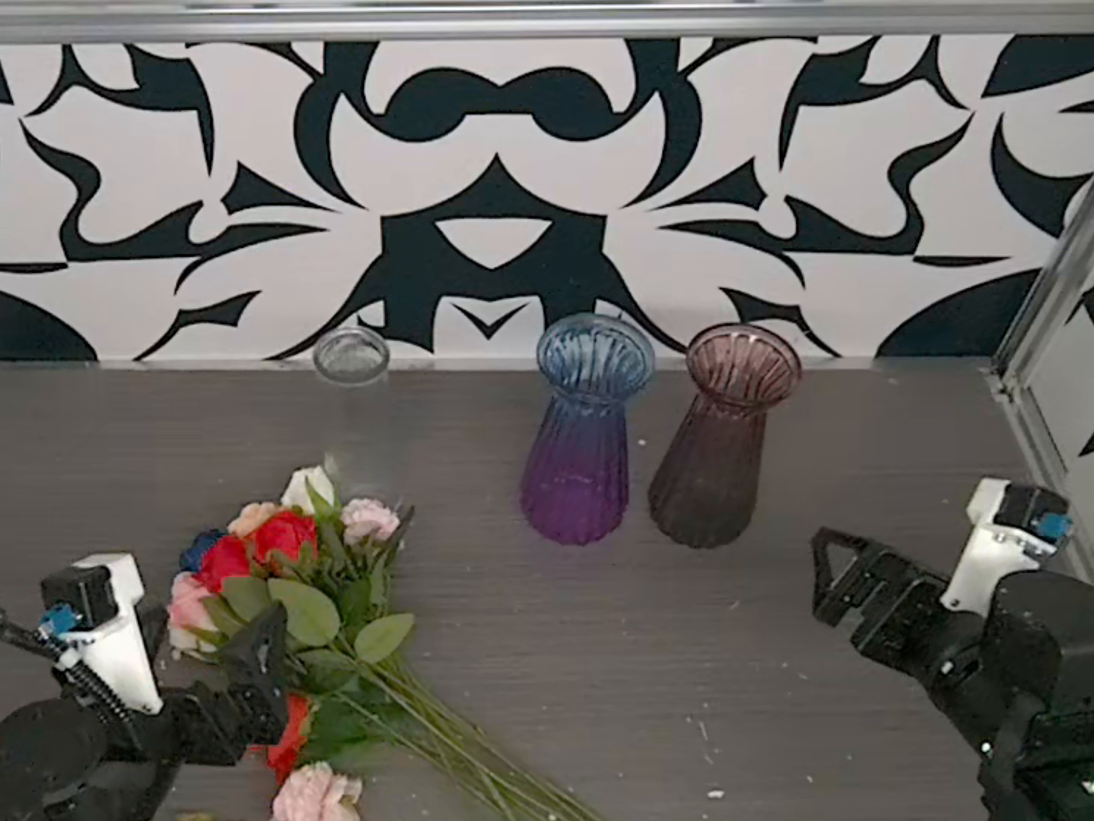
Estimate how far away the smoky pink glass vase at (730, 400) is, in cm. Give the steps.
Endpoints: (702, 475), (759, 325)
Physical size ≈ 14.2 cm
Apparent size = √((759 − 702)² + (475 − 325)²) = 160 px
Focal length ≈ 1110 px
Depth = focal length × physical size / apparent size = 1110 × 14.2 / 160 = 98.5 cm
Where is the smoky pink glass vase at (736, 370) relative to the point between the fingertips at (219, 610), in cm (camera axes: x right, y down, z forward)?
41.1, -18.4, 26.2
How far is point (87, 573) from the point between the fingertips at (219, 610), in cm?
12.9
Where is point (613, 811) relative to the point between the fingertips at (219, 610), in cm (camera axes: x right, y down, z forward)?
28.8, 18.6, 17.9
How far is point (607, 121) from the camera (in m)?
1.062
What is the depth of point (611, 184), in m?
1.120
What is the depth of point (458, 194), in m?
1.127
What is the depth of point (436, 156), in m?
1.100
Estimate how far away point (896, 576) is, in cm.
71.6
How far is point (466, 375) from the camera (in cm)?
126.2
